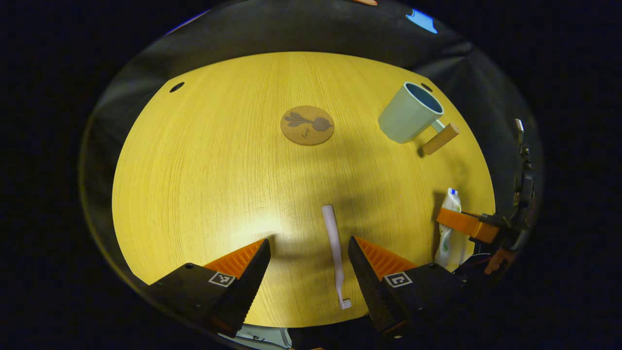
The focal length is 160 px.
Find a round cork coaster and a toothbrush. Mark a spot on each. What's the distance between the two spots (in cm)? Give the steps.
Round cork coaster: at (307, 124), depth ≈ 20.7 cm
Toothbrush: at (327, 209), depth ≈ 17.3 cm
Difference in the image plane ≈ 12.8 cm
Depth difference = 20.7 - 17.3 = 3.4 cm
Total distance = √(difference in the image plane² + depth difference²) = √(12.8² + 3.4²) = 13.2 cm
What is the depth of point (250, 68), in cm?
26.6
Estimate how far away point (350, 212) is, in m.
0.180
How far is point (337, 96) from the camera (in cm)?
23.9
